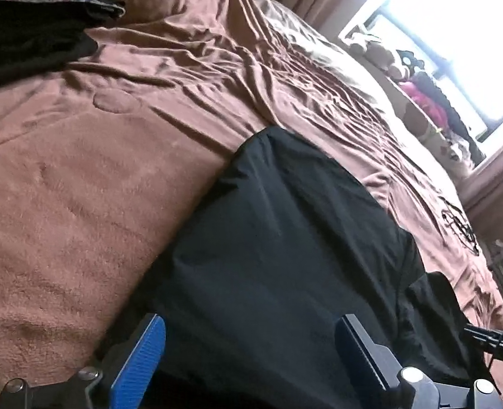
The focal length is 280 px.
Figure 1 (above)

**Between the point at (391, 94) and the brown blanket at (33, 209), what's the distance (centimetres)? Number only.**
175.2

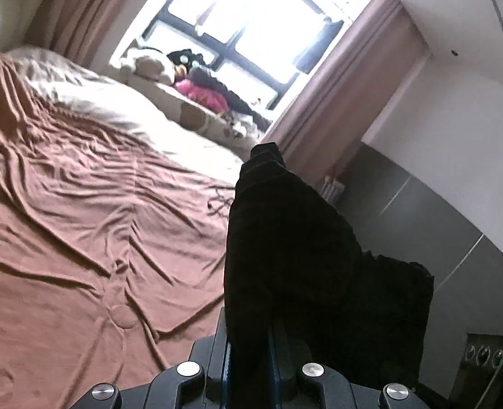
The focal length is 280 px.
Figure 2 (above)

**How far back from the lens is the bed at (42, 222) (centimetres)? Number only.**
44.8

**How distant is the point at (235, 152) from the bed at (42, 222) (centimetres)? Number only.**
156.7

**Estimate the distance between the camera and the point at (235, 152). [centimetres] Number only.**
193.2

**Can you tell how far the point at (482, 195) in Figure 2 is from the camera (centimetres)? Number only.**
128.2

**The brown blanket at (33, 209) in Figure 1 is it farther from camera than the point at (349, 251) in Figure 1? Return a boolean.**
false

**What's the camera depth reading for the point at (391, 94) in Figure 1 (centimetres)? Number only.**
142.6

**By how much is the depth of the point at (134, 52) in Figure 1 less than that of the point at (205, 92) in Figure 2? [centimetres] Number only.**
147.0

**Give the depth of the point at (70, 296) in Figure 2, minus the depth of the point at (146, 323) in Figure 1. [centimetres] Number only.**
28.2

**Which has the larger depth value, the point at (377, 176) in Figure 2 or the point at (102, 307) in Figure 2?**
point at (377, 176) in Figure 2

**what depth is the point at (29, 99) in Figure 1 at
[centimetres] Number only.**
18.4

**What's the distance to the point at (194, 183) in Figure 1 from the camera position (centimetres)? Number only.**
23.0

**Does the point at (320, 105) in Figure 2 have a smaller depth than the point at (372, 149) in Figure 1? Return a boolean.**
false

